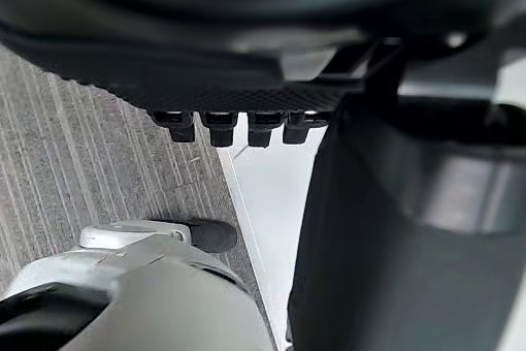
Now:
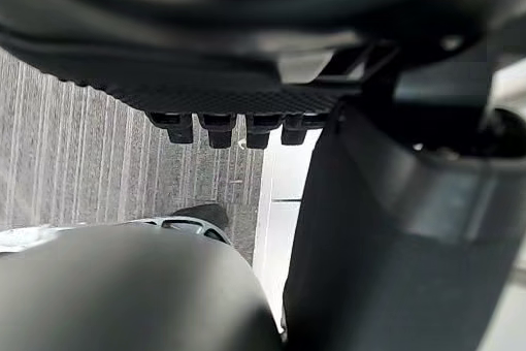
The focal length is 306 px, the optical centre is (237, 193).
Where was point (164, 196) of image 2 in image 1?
[132, 199]
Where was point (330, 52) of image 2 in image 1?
on the gripper
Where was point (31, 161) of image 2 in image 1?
out of view
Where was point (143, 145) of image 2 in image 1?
[93, 158]
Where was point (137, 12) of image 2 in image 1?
on the gripper
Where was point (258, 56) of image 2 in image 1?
on the gripper
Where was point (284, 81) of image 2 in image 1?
on the gripper
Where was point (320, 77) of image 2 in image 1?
on the gripper
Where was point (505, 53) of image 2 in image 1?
on the gripper
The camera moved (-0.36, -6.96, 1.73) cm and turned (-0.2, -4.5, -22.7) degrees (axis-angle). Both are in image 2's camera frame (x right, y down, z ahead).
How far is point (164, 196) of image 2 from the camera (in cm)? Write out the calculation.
In image 1: (132, 199)
Lens distortion: small
Without the rotation = (132, 199) rotated by (0.2, 4.5, 22.7) degrees = (163, 162)
Disparity in y = 162 - 196 = -34 px
Pixels from centre = 162 - 193 = -31 px
Depth = (focal length · move down - pixels from centre · move ahead) / disparity = (306 · (-6.96) - (-31) · 1.73) / (-34) = (-2129.76 - (-53.63)) / (-34) = -2076.13 / (-34) = 61.1 cm
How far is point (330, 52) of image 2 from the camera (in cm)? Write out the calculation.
In image 1: it moves with the camera, so can't triangulate
Depth by eye ≈ 5.0 cm
